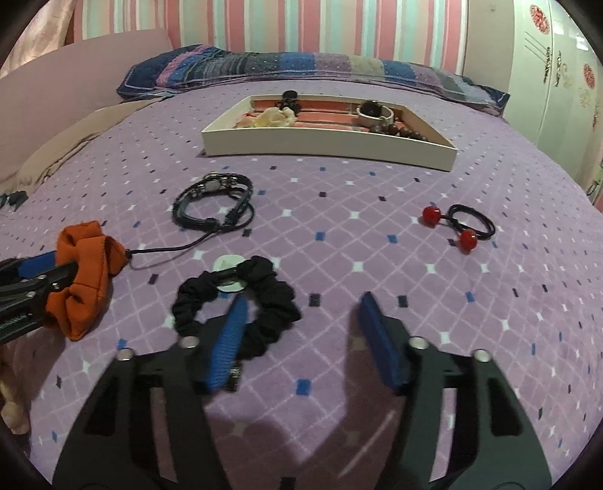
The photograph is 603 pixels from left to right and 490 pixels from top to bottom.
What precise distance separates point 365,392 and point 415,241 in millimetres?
115

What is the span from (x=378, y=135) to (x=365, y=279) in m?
0.183

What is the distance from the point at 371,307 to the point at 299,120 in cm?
36.6

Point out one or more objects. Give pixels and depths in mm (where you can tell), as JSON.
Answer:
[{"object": "white jewelry tray", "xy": [328, 145], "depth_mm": 255}, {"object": "black scrunchie", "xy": [263, 297], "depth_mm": 113}, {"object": "black cord bracelet", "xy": [212, 203]}]

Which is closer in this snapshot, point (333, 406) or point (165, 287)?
point (333, 406)

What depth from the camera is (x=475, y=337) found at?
0.103 metres

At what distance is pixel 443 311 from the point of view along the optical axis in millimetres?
119

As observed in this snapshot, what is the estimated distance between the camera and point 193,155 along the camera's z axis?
27.6 centimetres

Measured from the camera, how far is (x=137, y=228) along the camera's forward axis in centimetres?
16.8

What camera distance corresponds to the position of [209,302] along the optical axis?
0.408 ft

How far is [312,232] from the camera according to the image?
0.549 feet

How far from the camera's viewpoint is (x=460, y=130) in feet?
1.416

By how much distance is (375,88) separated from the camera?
758 millimetres

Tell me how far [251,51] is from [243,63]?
0.648 metres

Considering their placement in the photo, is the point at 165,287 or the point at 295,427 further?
the point at 165,287

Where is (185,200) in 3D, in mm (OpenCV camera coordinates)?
(-101, -35, 186)

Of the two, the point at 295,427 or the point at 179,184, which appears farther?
the point at 179,184

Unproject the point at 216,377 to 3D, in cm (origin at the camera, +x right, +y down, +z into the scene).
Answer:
(-2.8, 4.5, 6.4)
